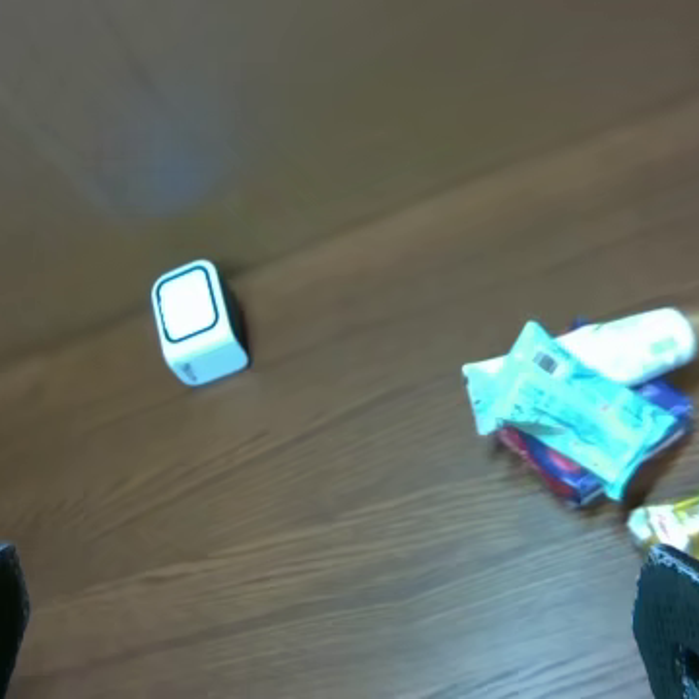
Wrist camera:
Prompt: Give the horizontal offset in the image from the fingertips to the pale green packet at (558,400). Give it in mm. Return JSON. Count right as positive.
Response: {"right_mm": 179}

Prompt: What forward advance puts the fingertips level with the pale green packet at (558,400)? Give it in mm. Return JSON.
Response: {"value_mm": 360}

